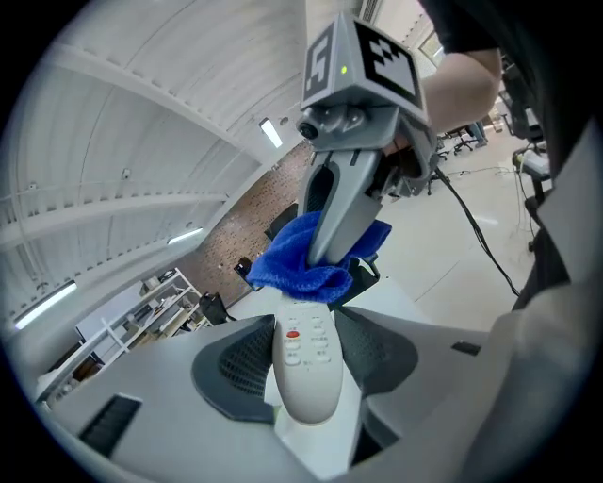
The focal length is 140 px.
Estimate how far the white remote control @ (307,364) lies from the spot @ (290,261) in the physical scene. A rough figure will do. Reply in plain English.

The distance of the spot @ (290,261) from the white remote control @ (307,364) is about 0.08m.

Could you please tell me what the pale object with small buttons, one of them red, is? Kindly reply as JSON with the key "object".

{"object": "remote control"}

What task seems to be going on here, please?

Wiping a remote control with a cloth

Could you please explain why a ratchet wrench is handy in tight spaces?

It can keep turning a fastener with short back-and-forth swings, without being lifted off and repositioned.

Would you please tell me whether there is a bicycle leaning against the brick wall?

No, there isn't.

